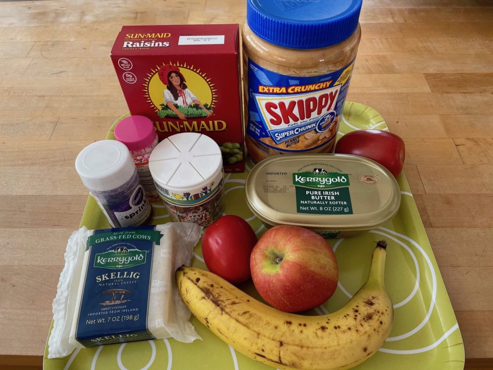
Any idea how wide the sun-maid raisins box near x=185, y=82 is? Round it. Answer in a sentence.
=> A grasp on the sun-maid raisins box near x=185, y=82 requires a jaw opening of about 0.12 m.
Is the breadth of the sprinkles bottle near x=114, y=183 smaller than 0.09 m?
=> Yes.
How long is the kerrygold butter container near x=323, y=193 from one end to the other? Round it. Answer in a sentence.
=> At its longest, the kerrygold butter container near x=323, y=193 measures roughly 0.15 m.
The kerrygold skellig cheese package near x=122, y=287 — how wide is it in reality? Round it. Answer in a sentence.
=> Side to side, the width of the kerrygold skellig cheese package near x=122, y=287 is about 0.11 m.
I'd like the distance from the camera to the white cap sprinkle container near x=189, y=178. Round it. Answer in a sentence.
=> Looking through the camera, the white cap sprinkle container near x=189, y=178 is about 0.44 m away.
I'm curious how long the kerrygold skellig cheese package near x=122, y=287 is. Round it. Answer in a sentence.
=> The true length of the kerrygold skellig cheese package near x=122, y=287, not its pixel size, is 0.16 m.
